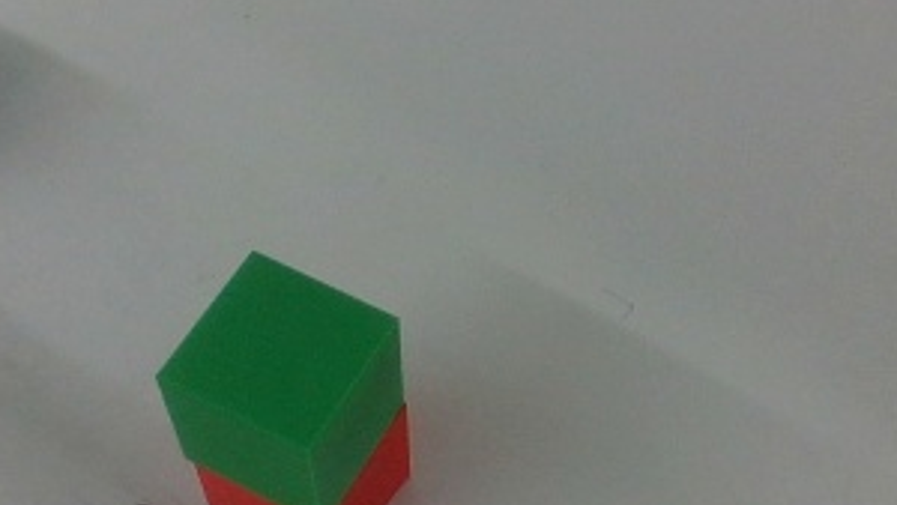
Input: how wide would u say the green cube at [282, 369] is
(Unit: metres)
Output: about 0.066 metres
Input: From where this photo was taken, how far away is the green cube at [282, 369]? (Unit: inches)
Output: about 15.0 inches
